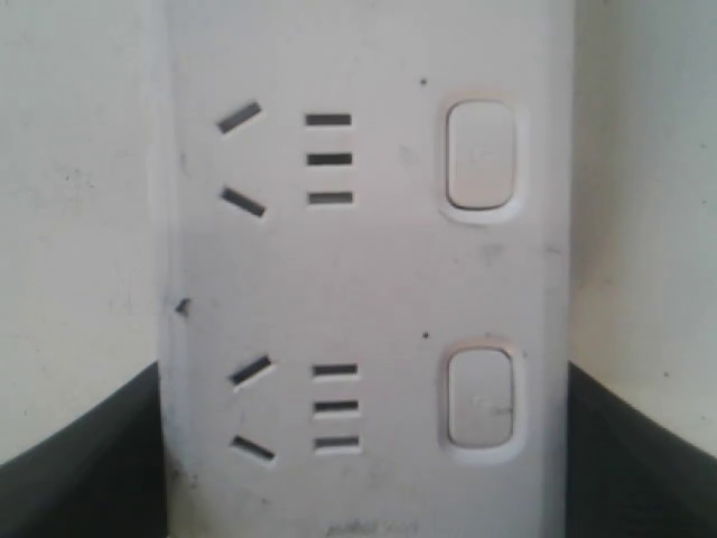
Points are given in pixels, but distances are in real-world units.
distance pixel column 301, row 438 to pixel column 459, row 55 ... 5.9 centimeters
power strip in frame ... Yes
